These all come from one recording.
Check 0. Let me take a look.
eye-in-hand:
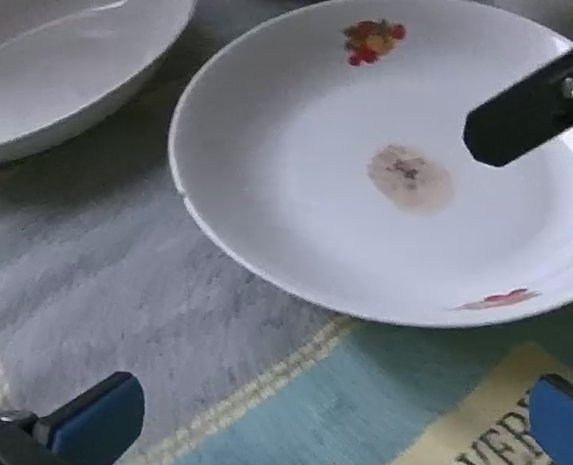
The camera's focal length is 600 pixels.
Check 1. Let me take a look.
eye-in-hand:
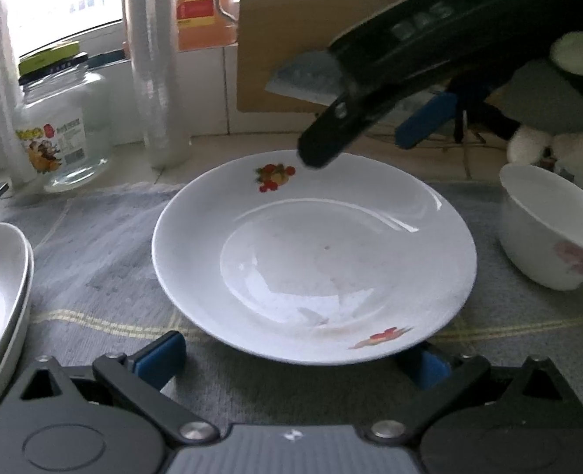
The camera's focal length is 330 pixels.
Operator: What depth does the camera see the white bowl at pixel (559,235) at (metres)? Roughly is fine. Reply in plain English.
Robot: It's about 0.14 metres away.
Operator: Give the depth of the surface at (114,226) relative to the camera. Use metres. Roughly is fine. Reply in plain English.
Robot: It's roughly 0.22 metres from the lens.
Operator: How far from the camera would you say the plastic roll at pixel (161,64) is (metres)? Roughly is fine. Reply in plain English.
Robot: 0.25 metres, roughly.
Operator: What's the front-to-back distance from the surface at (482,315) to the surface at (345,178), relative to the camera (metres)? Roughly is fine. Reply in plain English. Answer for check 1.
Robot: My estimate is 0.08 metres.
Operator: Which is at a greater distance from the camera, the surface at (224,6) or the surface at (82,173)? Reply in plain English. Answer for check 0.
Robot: The surface at (224,6) is the farther one.
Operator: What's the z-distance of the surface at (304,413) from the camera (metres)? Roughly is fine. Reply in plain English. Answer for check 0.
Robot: Depth: 0.17 metres.
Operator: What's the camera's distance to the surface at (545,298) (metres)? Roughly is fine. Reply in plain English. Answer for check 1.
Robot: Approximately 0.17 metres.
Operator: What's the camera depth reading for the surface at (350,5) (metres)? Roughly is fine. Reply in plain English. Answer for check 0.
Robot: The surface at (350,5) sits about 0.26 metres away.
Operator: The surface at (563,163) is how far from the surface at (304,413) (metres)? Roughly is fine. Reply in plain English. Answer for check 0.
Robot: My estimate is 0.14 metres.
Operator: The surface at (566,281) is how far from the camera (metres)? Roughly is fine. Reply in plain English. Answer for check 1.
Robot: Close to 0.15 metres.
